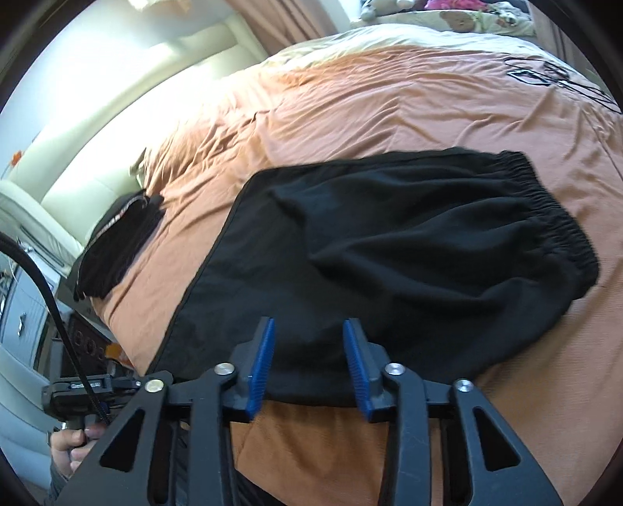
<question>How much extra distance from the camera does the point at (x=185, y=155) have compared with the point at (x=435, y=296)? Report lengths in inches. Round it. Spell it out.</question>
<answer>nineteen inches</answer>
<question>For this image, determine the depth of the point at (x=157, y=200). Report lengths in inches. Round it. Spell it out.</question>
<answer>twenty-one inches</answer>
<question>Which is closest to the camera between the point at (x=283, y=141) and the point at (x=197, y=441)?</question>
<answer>the point at (x=197, y=441)</answer>
